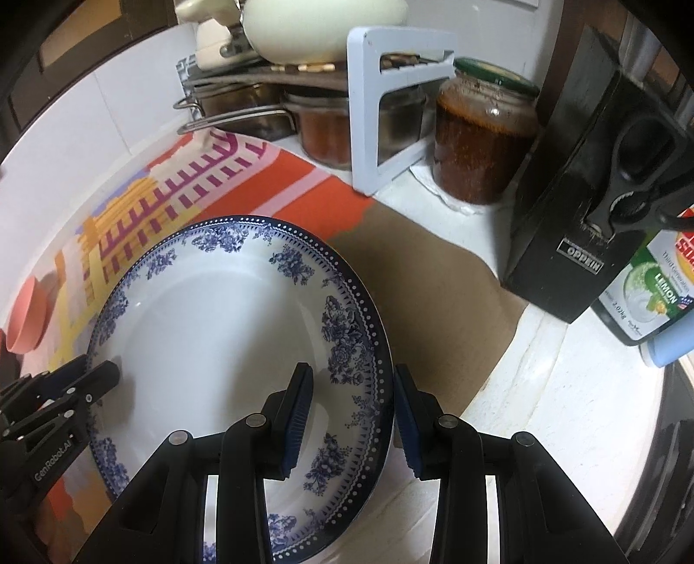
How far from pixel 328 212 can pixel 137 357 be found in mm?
205

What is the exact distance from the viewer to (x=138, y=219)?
0.266 meters

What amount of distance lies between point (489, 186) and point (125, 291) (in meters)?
0.327

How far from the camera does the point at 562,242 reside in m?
0.137

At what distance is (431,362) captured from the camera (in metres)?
0.174

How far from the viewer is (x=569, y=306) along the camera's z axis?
6.55 inches

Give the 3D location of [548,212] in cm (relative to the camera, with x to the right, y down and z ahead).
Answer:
(12.8, -5.5, 13.2)

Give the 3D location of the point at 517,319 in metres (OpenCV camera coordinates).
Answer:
(0.134, 0.017, 0.185)

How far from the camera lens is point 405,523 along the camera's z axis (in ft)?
0.400

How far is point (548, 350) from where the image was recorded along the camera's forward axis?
172 mm

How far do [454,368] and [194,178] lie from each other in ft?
1.237

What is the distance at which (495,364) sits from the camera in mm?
170

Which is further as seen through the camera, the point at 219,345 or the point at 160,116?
the point at 160,116

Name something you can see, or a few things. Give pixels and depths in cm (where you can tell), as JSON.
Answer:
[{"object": "white rack", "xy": [373, 108], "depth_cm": 16.3}, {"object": "black knife block", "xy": [577, 195]}, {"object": "plate", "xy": [216, 339], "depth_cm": 14.7}, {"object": "lemon detergent bottle", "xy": [646, 295]}]

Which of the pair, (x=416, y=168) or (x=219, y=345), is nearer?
(x=219, y=345)

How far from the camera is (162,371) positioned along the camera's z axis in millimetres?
137

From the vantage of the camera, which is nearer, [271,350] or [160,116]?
[271,350]

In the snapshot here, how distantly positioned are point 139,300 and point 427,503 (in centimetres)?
24.1
